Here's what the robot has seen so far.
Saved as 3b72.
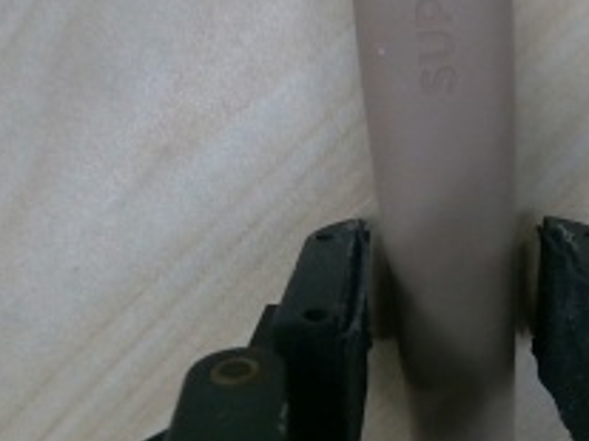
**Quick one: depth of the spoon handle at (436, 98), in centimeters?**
Approximately 8.0 cm.

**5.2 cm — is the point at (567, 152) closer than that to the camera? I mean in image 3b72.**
no

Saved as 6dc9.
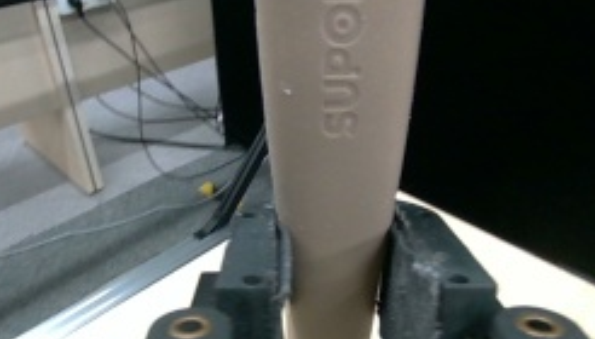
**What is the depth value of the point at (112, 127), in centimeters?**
Estimated at 214.3 cm.

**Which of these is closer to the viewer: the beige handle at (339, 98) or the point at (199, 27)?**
The beige handle at (339, 98), it seems.

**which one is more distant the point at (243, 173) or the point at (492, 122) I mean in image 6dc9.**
I'd go with the point at (243, 173).

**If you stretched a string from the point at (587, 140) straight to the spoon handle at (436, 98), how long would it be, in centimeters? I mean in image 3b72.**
approx 4.2 cm

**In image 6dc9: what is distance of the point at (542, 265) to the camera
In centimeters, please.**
55.7 cm from the camera.

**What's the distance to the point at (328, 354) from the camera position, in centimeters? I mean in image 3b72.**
Looks like 7.0 cm.

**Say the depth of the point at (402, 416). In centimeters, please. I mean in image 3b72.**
Roughly 10.6 cm.

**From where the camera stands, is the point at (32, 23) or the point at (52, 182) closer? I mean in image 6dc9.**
The point at (32, 23) is nearer.

